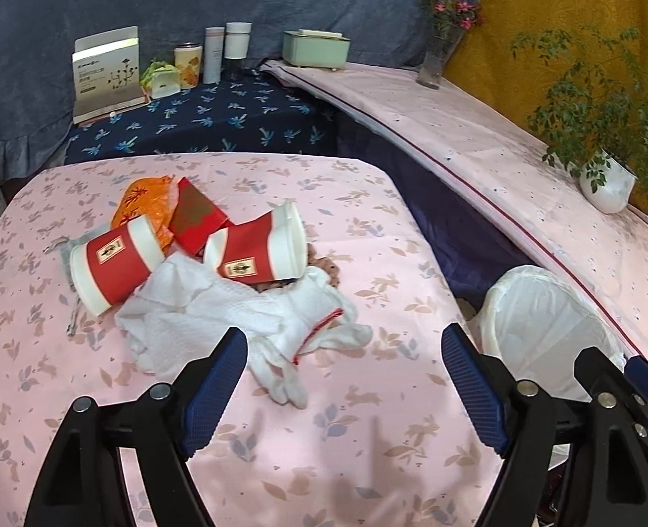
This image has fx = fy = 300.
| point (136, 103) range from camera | 0.592 m |
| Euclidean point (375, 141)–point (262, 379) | 0.702 m |
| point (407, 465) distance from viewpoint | 0.190 m |
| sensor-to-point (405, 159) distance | 0.691 m |
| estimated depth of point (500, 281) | 0.322 m |
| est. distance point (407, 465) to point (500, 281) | 0.240 m |
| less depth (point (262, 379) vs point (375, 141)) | Point (262, 379) |
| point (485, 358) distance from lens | 0.087 m |
